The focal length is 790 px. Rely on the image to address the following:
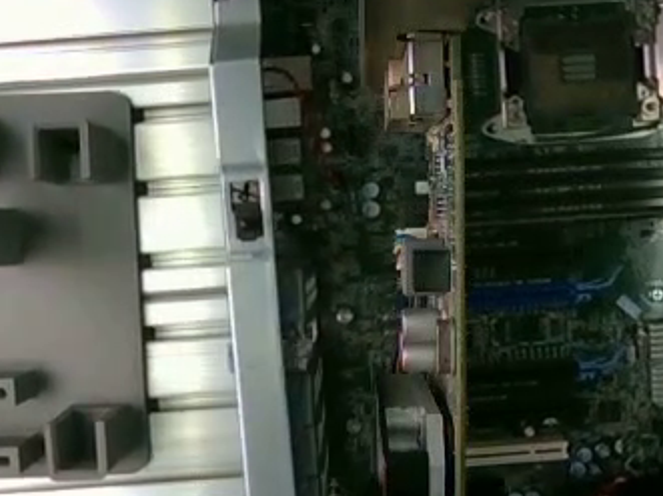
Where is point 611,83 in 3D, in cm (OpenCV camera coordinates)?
(14.6, -8.6, 40.6)

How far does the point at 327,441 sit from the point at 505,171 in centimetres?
16.6

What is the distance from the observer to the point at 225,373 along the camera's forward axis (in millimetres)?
440

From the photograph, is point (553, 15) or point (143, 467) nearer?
point (553, 15)

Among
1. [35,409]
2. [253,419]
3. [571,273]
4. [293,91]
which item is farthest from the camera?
[35,409]

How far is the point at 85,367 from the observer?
0.438 m

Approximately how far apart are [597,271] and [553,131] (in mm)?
77

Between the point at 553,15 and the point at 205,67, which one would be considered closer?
the point at 553,15

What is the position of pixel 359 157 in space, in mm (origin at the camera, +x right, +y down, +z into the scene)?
(15, -47, 413)

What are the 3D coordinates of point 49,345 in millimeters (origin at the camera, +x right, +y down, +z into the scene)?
(-154, 53, 439)

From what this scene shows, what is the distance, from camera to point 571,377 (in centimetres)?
41.2

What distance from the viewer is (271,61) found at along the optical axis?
1.259 feet

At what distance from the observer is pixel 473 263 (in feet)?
1.353

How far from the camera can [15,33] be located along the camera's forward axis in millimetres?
440

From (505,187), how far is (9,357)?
0.934 feet

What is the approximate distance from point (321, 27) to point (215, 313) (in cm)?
16.4

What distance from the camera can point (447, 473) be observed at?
14.0 centimetres

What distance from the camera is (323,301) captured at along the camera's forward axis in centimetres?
41.7

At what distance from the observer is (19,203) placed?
437 mm

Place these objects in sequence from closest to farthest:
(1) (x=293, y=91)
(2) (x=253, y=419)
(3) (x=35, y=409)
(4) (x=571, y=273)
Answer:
(2) (x=253, y=419)
(1) (x=293, y=91)
(4) (x=571, y=273)
(3) (x=35, y=409)

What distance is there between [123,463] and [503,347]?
213 mm

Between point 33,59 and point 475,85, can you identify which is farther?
point 33,59

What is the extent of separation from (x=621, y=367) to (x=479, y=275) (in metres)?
0.092
